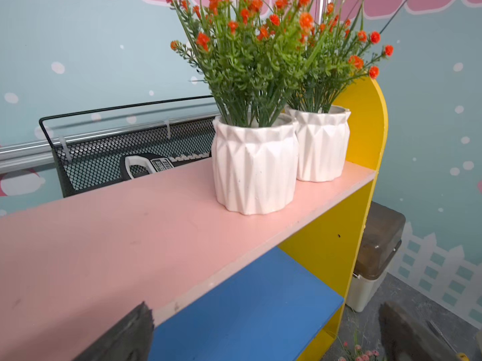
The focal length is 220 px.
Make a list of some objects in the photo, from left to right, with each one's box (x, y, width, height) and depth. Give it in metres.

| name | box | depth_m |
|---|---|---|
| black wire mesh basket | [39, 96, 176, 101] | 0.385 |
| white ceramic flower pot | [212, 114, 87, 101] | 0.204 |
| white ceramic flower pot | [285, 106, 66, 76] | 0.262 |
| brown lidded plastic bin | [346, 202, 59, 110] | 0.486 |

